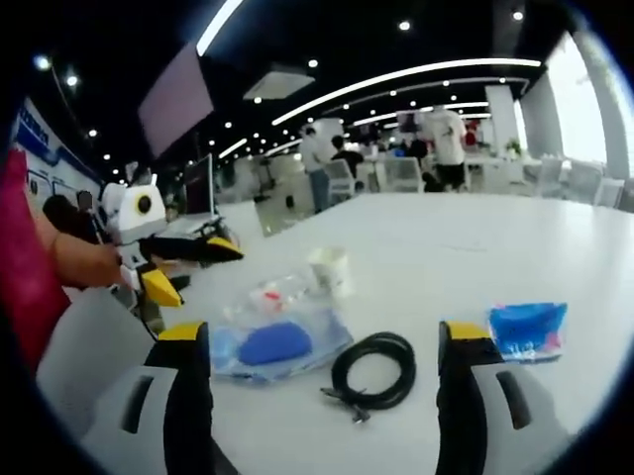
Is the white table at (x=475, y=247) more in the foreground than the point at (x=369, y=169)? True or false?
true
